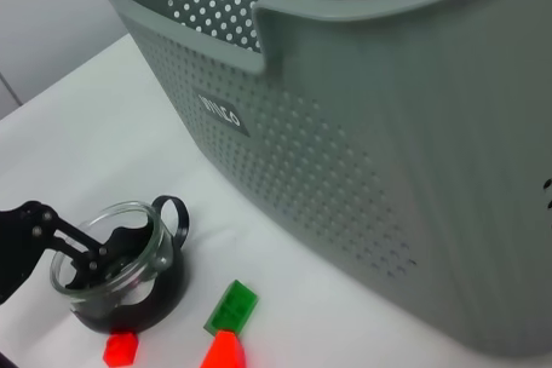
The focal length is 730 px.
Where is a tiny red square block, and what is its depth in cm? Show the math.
Pixel: (120, 349)
Edges: (121, 332), (121, 367)
Apparent size = 367 − 332 = 35 px
Real size ≈ 2.0 cm
Distance = focal length × real size ÷ apparent size = 730 × 2.0 ÷ 35 = 41.7 cm
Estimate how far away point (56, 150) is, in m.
0.678
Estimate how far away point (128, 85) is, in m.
0.726
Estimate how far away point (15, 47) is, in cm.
86.0
